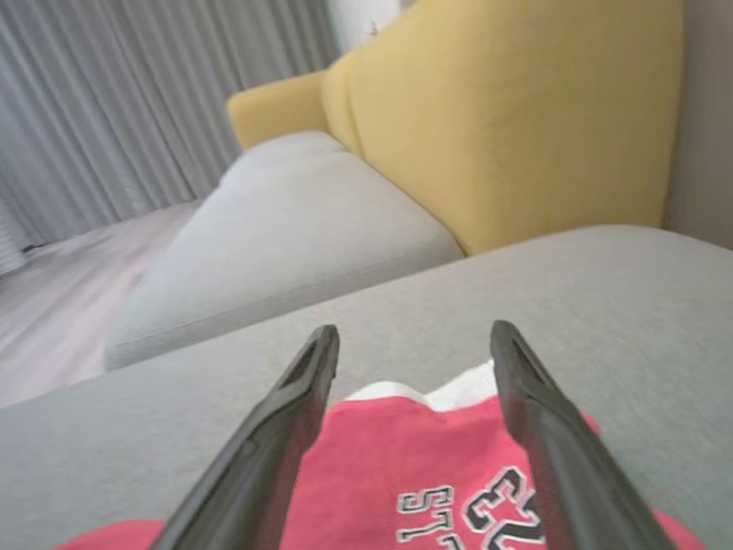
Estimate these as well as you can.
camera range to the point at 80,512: 22.2 cm
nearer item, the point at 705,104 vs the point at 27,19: the point at 705,104
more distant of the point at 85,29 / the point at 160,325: the point at 85,29
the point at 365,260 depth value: 56.0 cm
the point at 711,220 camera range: 48.2 cm
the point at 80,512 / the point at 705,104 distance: 74.7 cm
